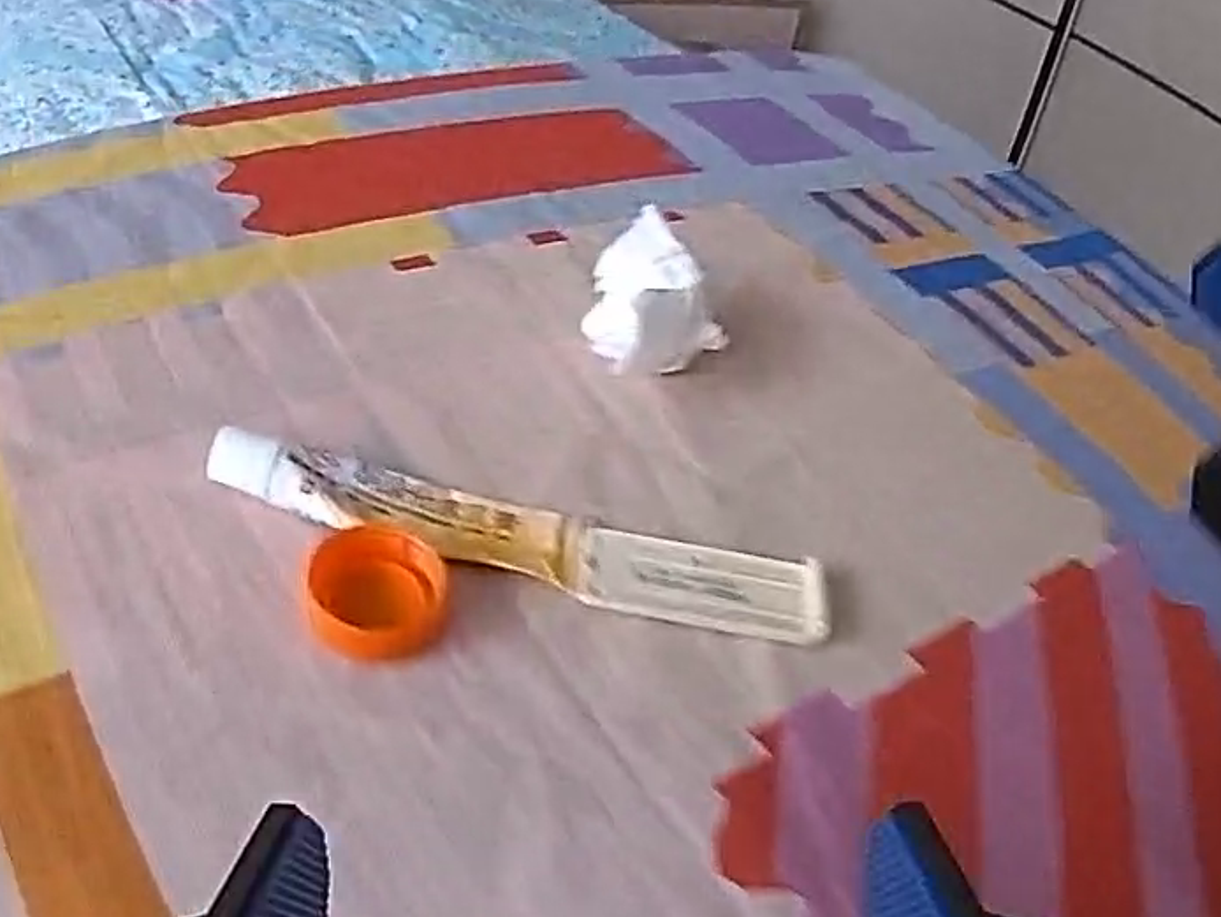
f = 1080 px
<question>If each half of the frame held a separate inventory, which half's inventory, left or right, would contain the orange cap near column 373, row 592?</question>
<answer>left</answer>
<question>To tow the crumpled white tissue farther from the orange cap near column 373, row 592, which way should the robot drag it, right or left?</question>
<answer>right</answer>
